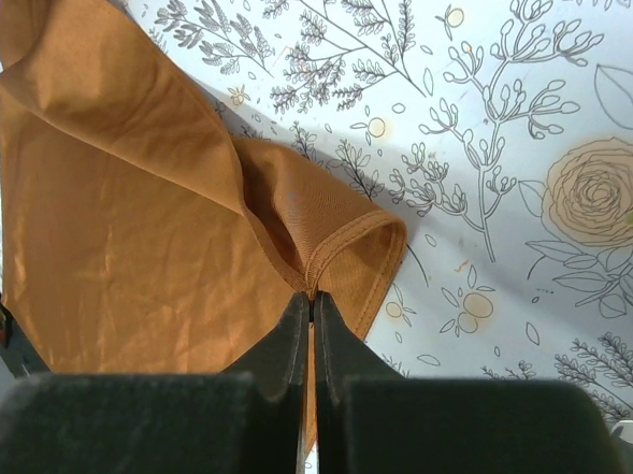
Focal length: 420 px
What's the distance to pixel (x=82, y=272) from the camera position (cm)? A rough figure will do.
about 41 cm

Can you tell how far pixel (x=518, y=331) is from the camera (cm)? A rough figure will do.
about 18 cm

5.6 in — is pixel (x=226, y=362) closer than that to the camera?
no

